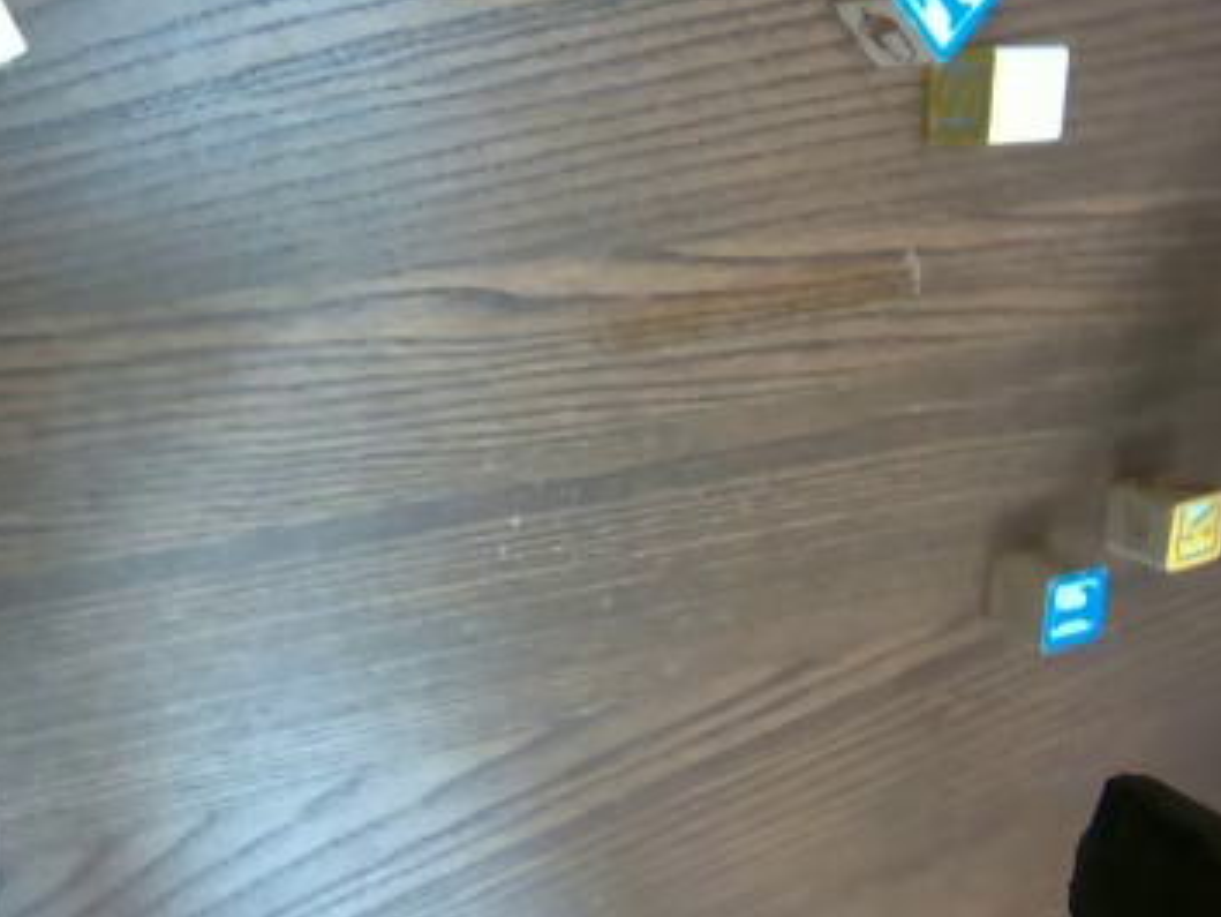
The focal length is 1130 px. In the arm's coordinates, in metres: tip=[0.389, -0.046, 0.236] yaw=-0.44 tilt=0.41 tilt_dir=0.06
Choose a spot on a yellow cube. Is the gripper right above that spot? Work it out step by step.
Yellow cube: pixel (1163, 520)
Where the gripper would land: (163, 345)
Error right in the picture ≈ 0.377 m
Error up in the picture ≈ -0.087 m
Picture right, in the arm's axes = (cos(yaw), sin(yaw)) = (cos(-0.44), sin(-0.44)) = (0.905, -0.426)
Picture up, in the arm's axes = (-sin(yaw), cos(yaw)) = (0.426, 0.905)
Move = error right · picture right + error up · picture up = 0.377 · (0.905, -0.426) + (-0.087) · (0.426, 0.905) = (0.304, -0.239) m
New position = tip + move = (0.389, -0.046) + (0.304, -0.239) = (0.693, -0.285) m
Length of the move = √(0.304² + (-0.239)²) = 0.387 m
Lined up (within 0.02 m)? 0.387 ≥ 0.02, so no
